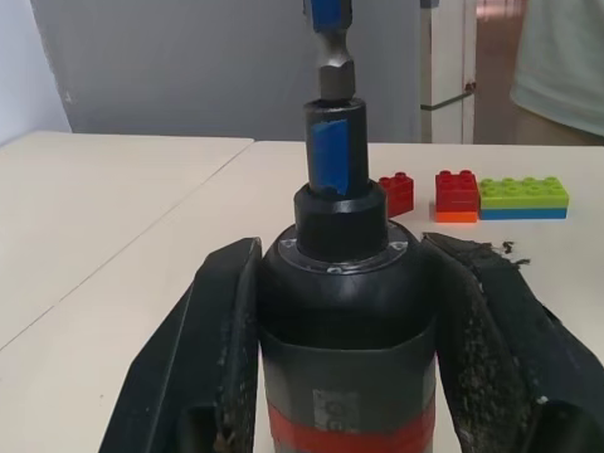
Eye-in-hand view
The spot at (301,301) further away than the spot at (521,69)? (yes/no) No.
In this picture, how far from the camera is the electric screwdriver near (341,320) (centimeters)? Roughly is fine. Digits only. 8
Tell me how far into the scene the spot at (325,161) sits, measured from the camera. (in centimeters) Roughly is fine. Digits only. 8
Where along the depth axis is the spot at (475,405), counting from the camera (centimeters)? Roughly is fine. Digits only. 7
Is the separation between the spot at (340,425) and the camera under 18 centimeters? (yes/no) Yes.
